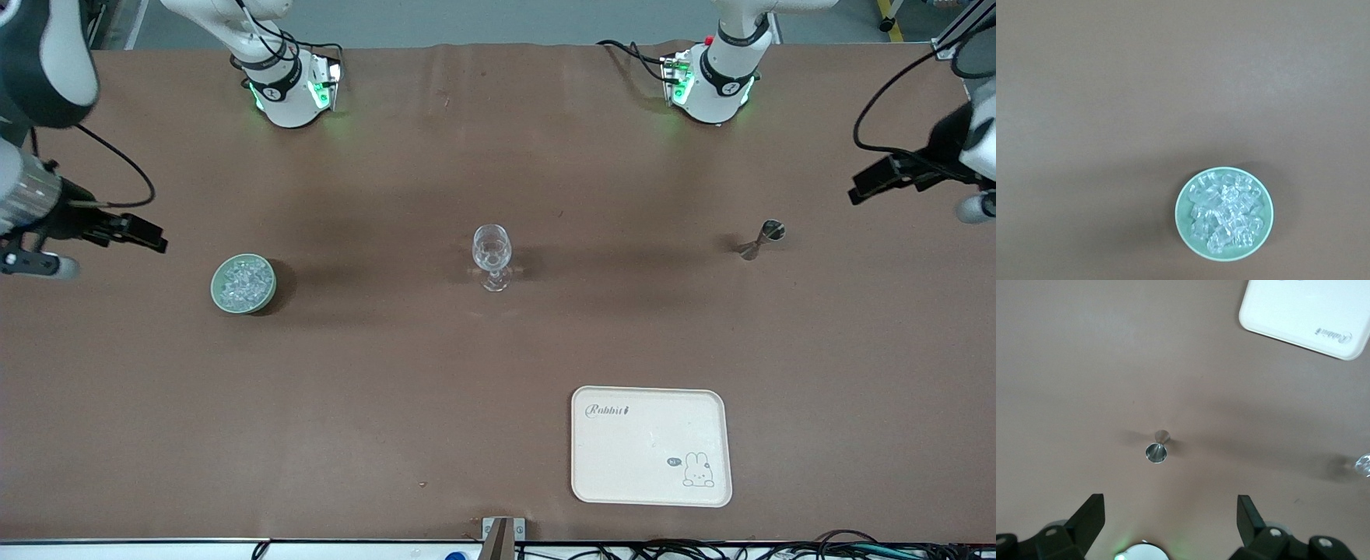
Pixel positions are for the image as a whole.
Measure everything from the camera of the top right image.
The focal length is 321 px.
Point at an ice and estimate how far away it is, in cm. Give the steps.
Position in the image: (1226, 212)
Endpoints: (1224, 174), (1228, 247)
Size in the image = √((1228 − 1224)² + (247 − 174)²) = 73 px
Physical size ≈ 10.3 cm
Distance from the camera = focal length × physical size / size in the image = 321 × 10.3 / 73 = 45.3 cm
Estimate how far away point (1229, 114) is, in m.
0.458
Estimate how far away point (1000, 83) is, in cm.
45.5
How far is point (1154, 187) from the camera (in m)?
0.483
